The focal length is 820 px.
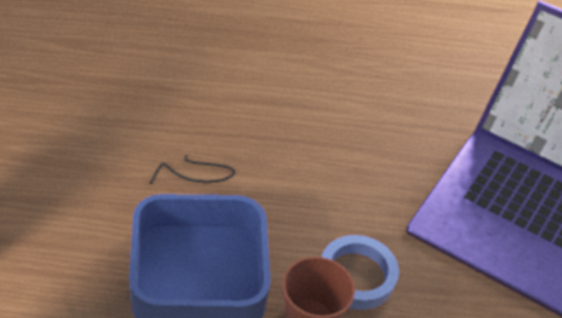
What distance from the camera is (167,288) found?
41.59 inches

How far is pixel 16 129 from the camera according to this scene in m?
1.214

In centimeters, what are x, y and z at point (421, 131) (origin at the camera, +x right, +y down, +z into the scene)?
(21.2, -3.9, 129.5)

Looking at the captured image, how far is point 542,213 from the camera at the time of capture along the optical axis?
1.197 metres

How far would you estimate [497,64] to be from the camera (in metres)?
1.412

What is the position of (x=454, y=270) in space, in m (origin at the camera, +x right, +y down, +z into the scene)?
(0.232, 0.152, 1.132)

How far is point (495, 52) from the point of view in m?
1.433

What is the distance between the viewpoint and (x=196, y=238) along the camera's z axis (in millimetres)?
1114

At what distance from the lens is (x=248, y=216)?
1.107 metres

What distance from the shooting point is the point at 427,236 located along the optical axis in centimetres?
115.0

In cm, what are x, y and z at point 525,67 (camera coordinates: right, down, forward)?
(33.9, -12.5, 121.5)

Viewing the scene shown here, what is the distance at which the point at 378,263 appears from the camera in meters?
1.121
